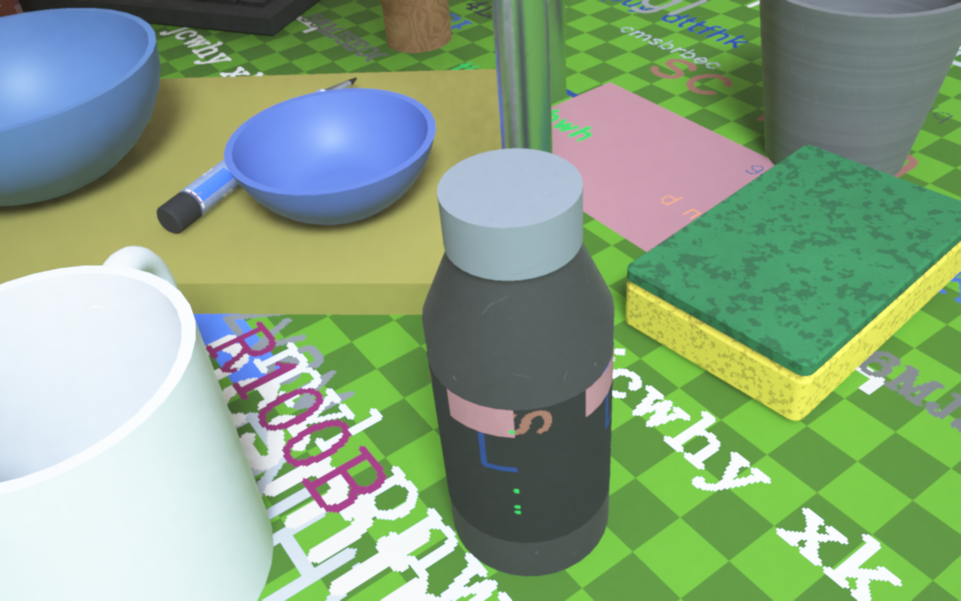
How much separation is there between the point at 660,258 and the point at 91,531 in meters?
0.188

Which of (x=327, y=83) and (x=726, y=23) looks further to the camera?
(x=726, y=23)

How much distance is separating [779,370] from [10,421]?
21.4cm

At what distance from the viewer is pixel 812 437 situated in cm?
26.1

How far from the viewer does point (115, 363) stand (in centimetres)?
23.9

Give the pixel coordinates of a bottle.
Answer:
(521, 363)

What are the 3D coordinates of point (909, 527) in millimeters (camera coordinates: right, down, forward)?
(115, 61, 235)

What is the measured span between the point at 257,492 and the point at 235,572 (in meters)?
0.024

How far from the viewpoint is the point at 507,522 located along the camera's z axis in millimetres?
219

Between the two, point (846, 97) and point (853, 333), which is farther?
point (846, 97)

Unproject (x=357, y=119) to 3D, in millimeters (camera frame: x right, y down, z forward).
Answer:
(-51, -76, 370)

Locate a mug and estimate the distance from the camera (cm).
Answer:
(142,480), 18.3 cm

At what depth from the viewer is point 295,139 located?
36.6cm

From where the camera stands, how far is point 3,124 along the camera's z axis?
40.8 centimetres

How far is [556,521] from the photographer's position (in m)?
0.219

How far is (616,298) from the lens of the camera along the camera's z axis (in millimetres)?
317

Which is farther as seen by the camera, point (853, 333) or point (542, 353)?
point (853, 333)

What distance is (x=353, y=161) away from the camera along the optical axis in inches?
14.51

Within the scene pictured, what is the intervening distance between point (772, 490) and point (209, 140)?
286 mm
